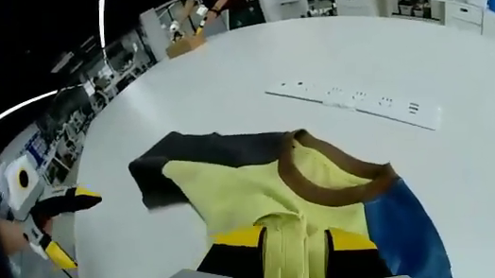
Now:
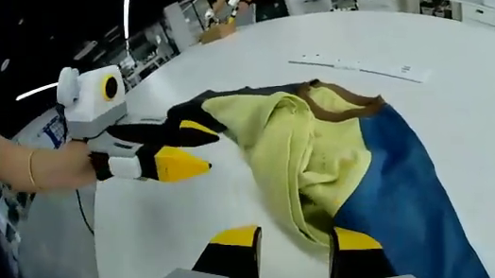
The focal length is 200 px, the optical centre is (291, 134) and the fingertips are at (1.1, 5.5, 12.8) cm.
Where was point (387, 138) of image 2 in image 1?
[400, 232]
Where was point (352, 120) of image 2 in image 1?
[355, 207]
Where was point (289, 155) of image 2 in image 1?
out of view
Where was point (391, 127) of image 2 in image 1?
[404, 214]
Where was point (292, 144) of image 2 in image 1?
out of view
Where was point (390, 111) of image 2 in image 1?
[403, 189]
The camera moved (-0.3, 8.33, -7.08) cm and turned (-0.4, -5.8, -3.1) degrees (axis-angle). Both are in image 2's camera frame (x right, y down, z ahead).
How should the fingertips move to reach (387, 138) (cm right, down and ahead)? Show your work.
Same point in image 1: (400, 232)
Lens distortion: too large to triangulate
Depth by eye: about 19.1 cm
Right of the camera: about 9.9 cm
Down from the camera: about 0.4 cm
From the fingertips = (right, down, depth) - fingertips = (9.9, 0.4, 19.1) - (1.1, 5.5, 12.8) = (8.8, -5.1, 6.3) cm
Is that point where the fingertips would close? no
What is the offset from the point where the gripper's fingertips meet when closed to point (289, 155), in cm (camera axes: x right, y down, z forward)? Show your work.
Same point in image 1: out of view, so can't triangulate
Depth by eye: about 15.2 cm
Right of the camera = (x - centre x) * depth / focal length = (289 - 291) * 15.2 / 200 = -0.2 cm
Down from the camera = (y - centre y) * depth / focal length = (155 - 134) * 15.2 / 200 = 1.6 cm
From the fingertips = (right, down, depth) - fingertips = (-0.2, 1.6, 15.2) - (1.1, 5.5, 12.8) = (-1.3, -3.9, 2.4) cm
Is that point where the fingertips would close? no
